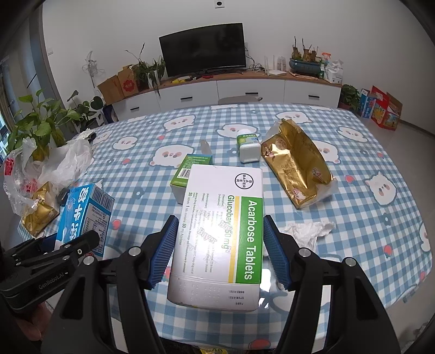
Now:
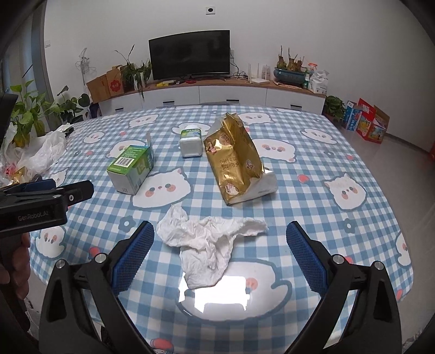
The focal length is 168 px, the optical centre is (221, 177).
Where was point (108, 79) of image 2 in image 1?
[121, 80]
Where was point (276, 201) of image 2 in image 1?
[333, 202]
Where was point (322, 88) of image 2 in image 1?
[337, 78]
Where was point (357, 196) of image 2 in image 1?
[390, 192]
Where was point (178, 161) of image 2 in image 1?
[238, 167]
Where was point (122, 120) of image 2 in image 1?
[154, 122]
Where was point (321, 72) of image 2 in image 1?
[336, 62]
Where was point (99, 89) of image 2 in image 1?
[111, 91]
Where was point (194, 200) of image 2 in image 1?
[267, 207]
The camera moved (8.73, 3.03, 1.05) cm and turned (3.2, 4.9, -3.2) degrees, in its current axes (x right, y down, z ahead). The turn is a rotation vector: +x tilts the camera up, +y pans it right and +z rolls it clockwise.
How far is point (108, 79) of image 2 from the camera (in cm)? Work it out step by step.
In image 1: (121, 80)
Lens distortion: too large to triangulate
Depth ≈ 113.2 cm
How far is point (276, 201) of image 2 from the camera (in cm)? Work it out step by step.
In image 1: (333, 202)
Lens distortion: too large to triangulate
Depth ≈ 24.3 cm
